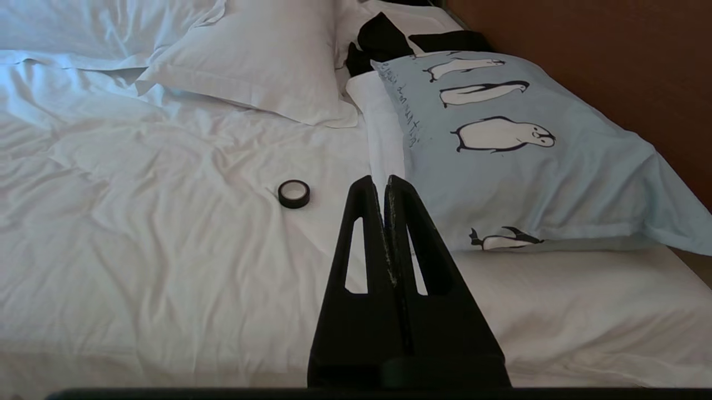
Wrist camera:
[request] Point <111, 204> and point <419, 23>: which is further from the camera?
1. point <111, 204> 2. point <419, 23>
[reply] 2
[request] distance camera point <129, 180>
1. 59 centimetres 2. 40 centimetres 3. 86 centimetres 4. 27 centimetres
[reply] 1
[request] Tell me how far into the scene point <581, 121> sits, measured from the camera.
1. 84 centimetres 2. 307 centimetres 3. 160 centimetres 4. 44 centimetres
[reply] 4
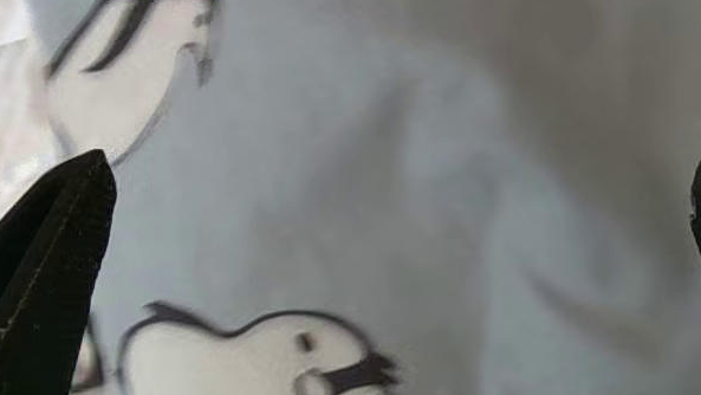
[request] Point <614, 370> and point <154, 300>: which is further from the camera?
1. point <154, 300> 2. point <614, 370>
[reply] 1
[request] distance camera point <625, 384>
1. 16 centimetres 2. 9 centimetres
[reply] 1
[request] Tell me how far into the scene point <622, 266> sits, measured from the camera.
1. 8 centimetres 2. 29 centimetres 3. 15 centimetres 4. 4 centimetres
[reply] 3
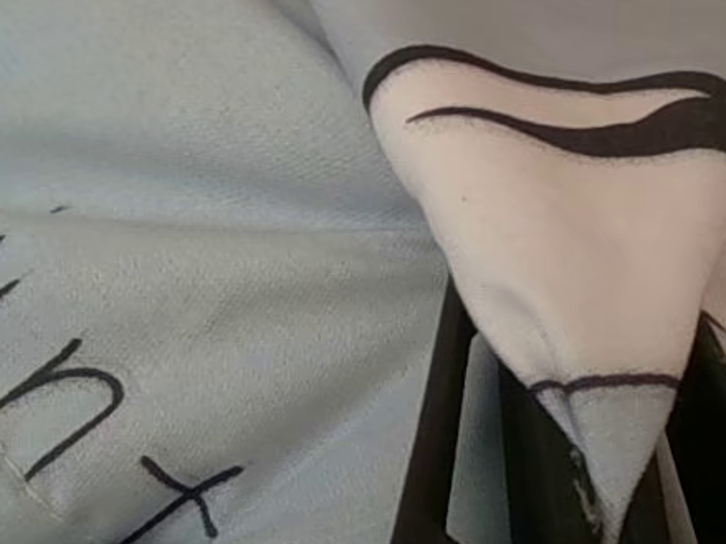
[request] distance camera point <344, 128>
1. 6 centimetres 2. 13 centimetres 3. 28 centimetres 4. 3 centimetres
[reply] 2
[request] Tell me how far into the scene point <308, 126> sits, measured from the camera.
1. 50 centimetres 2. 13 centimetres 3. 20 centimetres 4. 32 centimetres
[reply] 2
